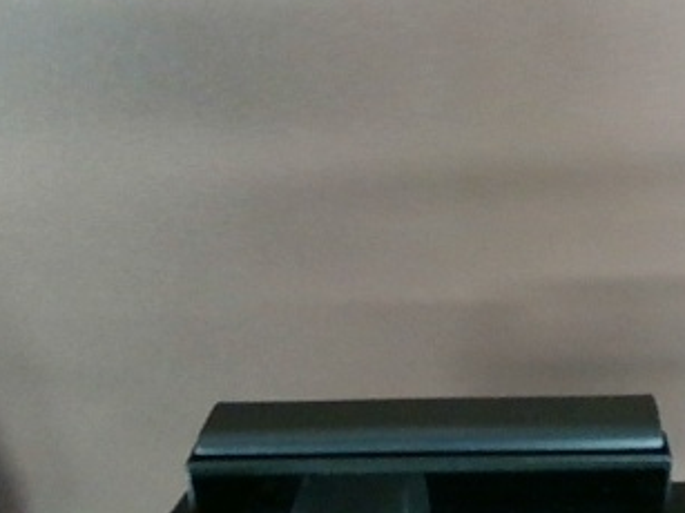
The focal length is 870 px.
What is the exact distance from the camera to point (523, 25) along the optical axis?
6.73 inches

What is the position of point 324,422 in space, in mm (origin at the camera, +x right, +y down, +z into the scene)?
(-2, 26, 142)

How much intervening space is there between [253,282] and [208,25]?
0.197 ft

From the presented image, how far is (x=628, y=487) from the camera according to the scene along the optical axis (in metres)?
0.129

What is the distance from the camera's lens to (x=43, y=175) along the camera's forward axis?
8.37 inches

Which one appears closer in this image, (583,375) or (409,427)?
(409,427)

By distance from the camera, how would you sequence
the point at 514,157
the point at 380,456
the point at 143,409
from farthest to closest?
the point at 143,409, the point at 514,157, the point at 380,456

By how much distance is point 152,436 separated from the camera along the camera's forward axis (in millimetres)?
236

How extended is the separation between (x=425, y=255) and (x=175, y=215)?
0.192 feet

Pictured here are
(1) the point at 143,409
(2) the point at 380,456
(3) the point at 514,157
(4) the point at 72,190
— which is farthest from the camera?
(1) the point at 143,409

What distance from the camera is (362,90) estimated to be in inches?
7.29

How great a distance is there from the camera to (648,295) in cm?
18.7

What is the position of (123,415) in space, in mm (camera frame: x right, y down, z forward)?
(-54, 40, 236)

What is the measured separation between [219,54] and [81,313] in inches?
3.01

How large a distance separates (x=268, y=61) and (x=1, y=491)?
146 mm

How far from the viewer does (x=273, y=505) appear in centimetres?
14.1

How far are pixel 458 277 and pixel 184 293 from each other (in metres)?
0.066

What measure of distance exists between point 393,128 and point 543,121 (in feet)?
0.106

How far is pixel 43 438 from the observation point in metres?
0.246

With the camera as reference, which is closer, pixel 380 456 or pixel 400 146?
pixel 380 456

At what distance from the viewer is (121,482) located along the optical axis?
24.5 centimetres

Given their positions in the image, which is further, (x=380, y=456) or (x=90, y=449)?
(x=90, y=449)

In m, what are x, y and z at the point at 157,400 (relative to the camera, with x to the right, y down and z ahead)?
(-0.045, 0.035, 0.231)
